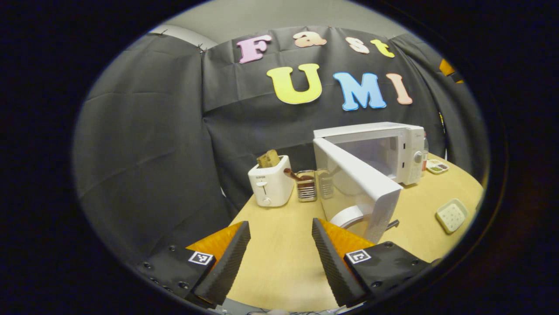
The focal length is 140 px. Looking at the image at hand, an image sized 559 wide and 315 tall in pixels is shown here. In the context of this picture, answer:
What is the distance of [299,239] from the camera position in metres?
0.343

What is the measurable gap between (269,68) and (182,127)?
720 mm

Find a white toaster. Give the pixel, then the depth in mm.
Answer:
(270,186), 515 mm

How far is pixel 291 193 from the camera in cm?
63.5

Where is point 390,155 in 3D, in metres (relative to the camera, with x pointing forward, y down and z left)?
(0.436, -0.019, -0.455)

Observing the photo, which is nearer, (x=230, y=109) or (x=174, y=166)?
(x=174, y=166)

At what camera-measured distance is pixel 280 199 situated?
0.535 metres

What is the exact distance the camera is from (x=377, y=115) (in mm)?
752

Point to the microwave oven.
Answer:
(384,151)

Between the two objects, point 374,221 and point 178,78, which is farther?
point 178,78

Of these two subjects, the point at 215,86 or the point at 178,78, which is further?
the point at 215,86

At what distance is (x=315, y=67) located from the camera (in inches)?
29.22

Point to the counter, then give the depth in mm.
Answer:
[279,258], 281 mm

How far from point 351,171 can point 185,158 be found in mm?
820

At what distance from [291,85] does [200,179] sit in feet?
2.900

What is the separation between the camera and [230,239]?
3.85 inches

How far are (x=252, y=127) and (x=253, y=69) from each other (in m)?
0.504

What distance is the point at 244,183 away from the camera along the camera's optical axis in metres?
0.952

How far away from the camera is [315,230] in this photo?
12.4 cm

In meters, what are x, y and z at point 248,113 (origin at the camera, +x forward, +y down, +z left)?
(0.832, -0.336, 0.192)
